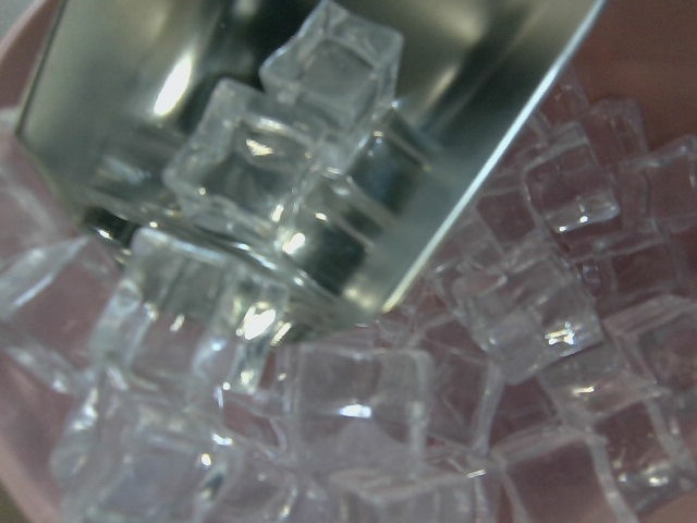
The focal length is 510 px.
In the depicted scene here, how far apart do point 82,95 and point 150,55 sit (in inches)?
0.78

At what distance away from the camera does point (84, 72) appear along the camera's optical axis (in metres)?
0.125

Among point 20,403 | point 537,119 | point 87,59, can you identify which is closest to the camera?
point 87,59

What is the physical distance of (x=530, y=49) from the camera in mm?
124

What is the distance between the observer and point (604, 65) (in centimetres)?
16.9

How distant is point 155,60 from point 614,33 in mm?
142

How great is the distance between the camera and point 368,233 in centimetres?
12.7

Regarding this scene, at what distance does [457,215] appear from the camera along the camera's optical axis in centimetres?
12.6

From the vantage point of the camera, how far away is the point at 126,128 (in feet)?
0.416

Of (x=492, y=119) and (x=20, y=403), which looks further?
(x=20, y=403)

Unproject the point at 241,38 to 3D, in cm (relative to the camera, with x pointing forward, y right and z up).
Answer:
(12.5, -2.7, 5.6)

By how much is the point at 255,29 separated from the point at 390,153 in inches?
1.77

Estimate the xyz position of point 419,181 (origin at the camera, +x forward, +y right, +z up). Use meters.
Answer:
(0.127, 0.018, 0.021)

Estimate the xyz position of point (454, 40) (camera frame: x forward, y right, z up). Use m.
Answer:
(0.124, 0.026, 0.055)

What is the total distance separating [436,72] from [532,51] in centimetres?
2.4

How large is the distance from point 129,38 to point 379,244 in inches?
3.14

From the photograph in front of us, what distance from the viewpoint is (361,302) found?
0.128 m

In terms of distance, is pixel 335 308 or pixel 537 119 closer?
pixel 335 308

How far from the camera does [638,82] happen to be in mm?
165

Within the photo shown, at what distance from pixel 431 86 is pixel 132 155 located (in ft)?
0.250

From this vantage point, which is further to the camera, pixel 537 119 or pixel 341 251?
pixel 537 119

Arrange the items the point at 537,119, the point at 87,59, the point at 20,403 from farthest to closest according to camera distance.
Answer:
the point at 537,119 > the point at 20,403 > the point at 87,59

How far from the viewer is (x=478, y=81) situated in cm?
12.6
